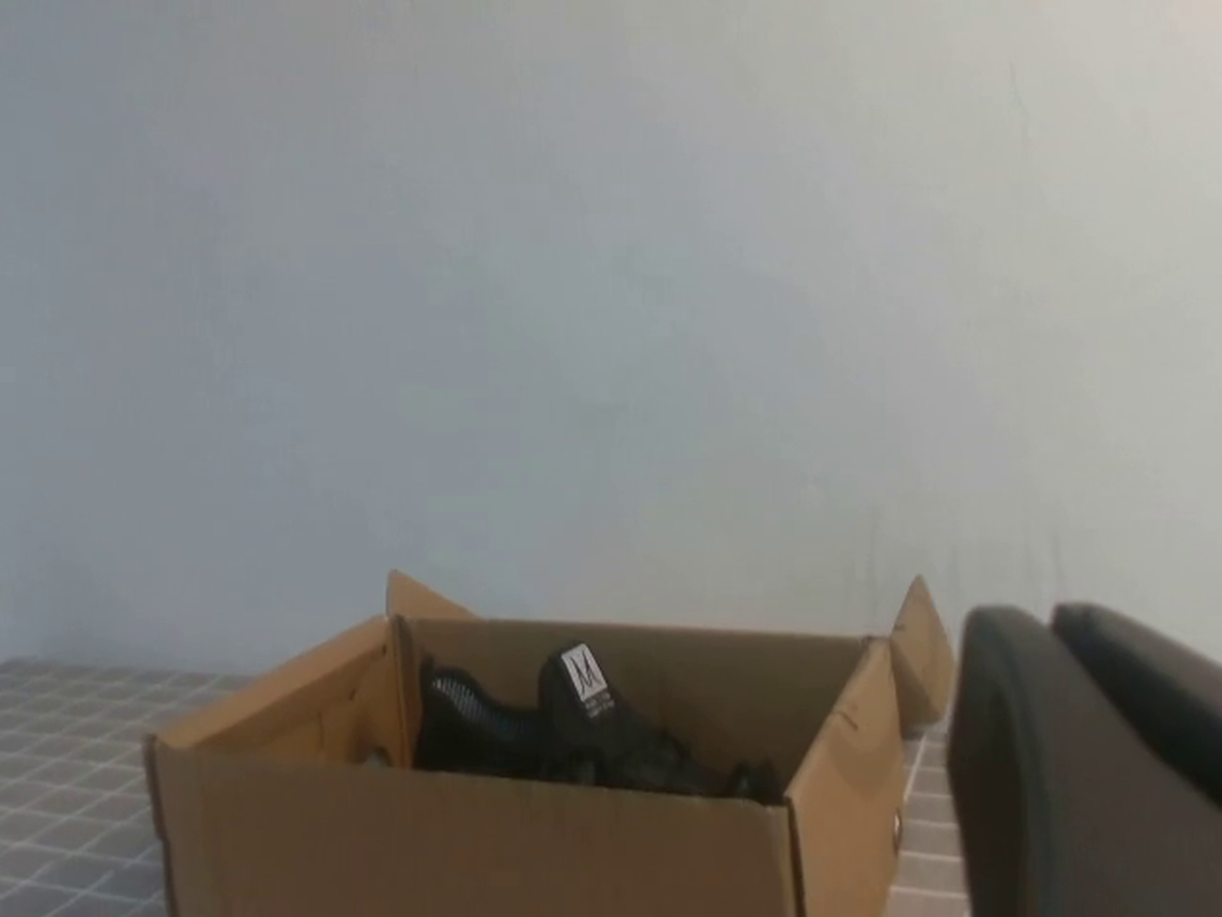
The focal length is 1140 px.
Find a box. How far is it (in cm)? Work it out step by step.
Pixel: (273, 826)
Edge pixels: (146, 745), (900, 745)
Size in pixels = 900 - 146 = 754 px
Actual size: about 37.8 cm
Distance = focal length * actual size / size in pixels = 1140 * 37.8 / 754 = 57.2 cm
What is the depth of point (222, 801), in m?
0.547
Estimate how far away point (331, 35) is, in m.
0.891
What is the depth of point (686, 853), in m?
0.448
